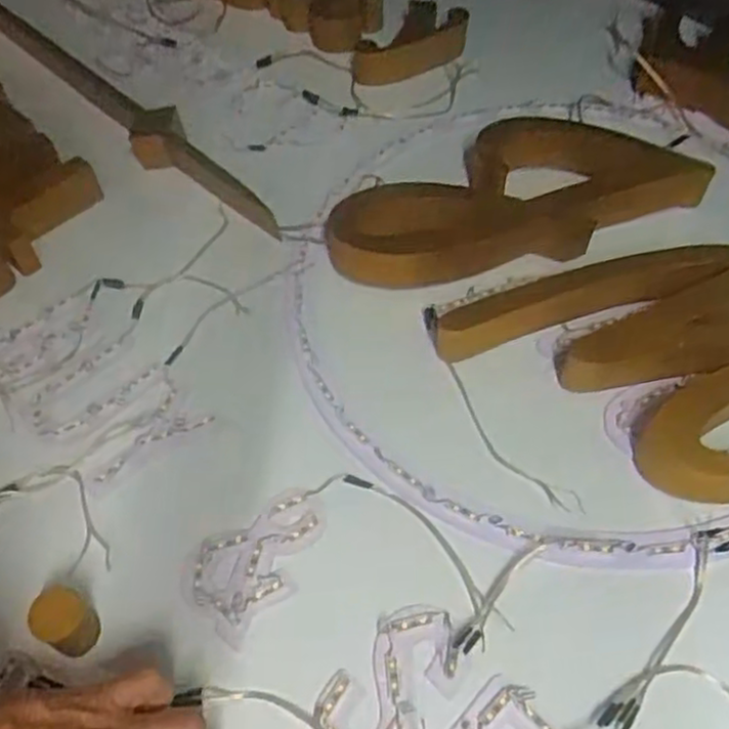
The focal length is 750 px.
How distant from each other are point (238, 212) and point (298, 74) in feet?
0.725

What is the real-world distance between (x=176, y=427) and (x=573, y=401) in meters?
0.309

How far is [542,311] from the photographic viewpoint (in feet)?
1.974

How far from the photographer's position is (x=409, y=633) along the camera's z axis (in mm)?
487

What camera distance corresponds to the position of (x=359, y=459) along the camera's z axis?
21.96 inches

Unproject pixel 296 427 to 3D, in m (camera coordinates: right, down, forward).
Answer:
(-0.052, 0.048, 0.576)

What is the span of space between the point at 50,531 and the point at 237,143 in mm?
447

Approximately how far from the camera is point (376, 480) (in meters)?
0.550

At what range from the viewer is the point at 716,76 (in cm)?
78.7

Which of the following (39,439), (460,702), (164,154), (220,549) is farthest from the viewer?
(164,154)

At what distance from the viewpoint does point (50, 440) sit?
1.878 feet

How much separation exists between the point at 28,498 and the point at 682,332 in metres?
0.506

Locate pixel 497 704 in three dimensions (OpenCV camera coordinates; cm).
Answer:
(8.2, 21.0, 46.2)

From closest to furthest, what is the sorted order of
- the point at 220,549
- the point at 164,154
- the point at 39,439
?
the point at 220,549 → the point at 39,439 → the point at 164,154

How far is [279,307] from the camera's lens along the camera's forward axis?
64.3cm

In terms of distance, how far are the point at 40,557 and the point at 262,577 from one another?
15.6 centimetres

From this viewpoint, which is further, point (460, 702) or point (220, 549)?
point (220, 549)

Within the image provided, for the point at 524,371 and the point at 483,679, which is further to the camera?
the point at 524,371

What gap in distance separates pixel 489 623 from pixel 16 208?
51.6 centimetres

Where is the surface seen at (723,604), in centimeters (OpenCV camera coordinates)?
(23.9, 16.0, 49.7)

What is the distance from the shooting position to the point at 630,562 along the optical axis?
0.514m

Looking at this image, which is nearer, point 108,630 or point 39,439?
point 108,630

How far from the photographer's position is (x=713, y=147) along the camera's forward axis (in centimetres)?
74.6
